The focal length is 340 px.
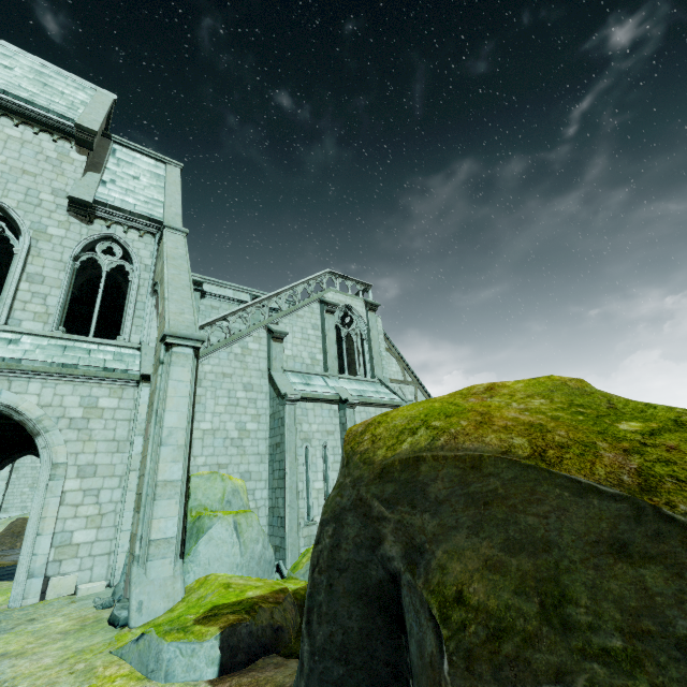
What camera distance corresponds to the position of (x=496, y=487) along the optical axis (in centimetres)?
278

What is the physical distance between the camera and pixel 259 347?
1602cm

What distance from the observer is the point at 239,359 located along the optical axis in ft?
50.0

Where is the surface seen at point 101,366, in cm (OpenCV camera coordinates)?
(-753, 72, 1068)

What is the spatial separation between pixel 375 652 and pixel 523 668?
154cm

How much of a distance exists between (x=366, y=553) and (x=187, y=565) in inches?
242

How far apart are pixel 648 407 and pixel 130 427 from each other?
1238cm

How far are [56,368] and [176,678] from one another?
9256mm

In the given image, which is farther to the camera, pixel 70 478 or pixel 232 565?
pixel 70 478

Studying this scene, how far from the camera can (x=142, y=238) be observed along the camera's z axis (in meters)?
13.8

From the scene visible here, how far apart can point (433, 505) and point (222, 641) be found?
371 centimetres

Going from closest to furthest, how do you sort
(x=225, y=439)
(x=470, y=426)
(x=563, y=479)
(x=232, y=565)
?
1. (x=563, y=479)
2. (x=470, y=426)
3. (x=232, y=565)
4. (x=225, y=439)

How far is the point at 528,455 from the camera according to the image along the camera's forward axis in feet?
9.40

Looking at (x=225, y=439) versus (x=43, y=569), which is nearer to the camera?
(x=43, y=569)

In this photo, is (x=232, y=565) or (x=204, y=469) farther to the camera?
(x=204, y=469)

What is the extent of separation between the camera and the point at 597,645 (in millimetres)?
1791

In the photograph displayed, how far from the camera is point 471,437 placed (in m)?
3.37

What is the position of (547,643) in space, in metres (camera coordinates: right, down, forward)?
(1.11, 1.63, 1.87)

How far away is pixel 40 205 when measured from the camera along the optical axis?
12086 mm

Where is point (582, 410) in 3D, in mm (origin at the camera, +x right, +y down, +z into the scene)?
(2578, 724, 3707)

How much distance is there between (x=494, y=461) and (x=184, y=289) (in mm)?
9920

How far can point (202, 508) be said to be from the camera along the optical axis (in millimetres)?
8797

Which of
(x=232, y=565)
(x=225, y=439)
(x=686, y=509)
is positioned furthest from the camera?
(x=225, y=439)
